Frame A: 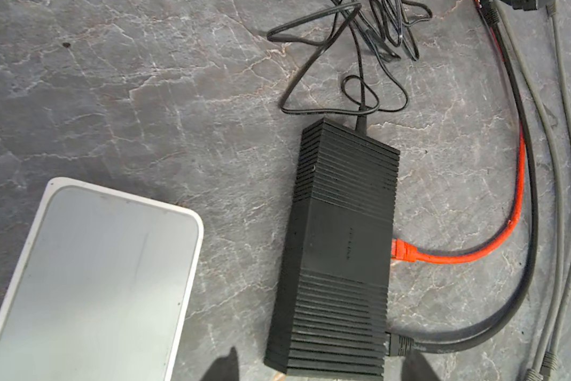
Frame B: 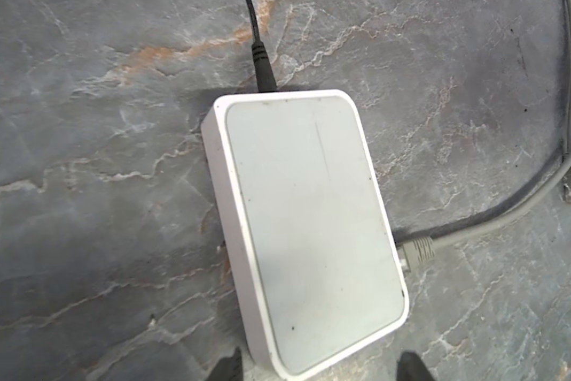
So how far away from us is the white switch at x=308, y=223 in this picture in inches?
5.8 in
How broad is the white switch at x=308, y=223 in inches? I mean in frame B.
2.9 in
